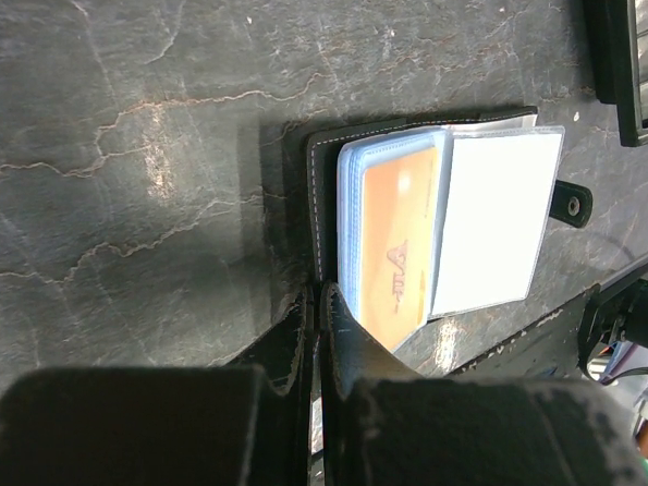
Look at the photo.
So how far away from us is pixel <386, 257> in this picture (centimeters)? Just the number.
16.5
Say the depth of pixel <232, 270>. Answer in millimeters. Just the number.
142
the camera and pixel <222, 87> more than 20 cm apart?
No
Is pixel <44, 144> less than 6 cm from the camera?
No
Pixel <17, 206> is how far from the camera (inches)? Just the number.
3.9
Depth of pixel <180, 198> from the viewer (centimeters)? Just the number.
12.3
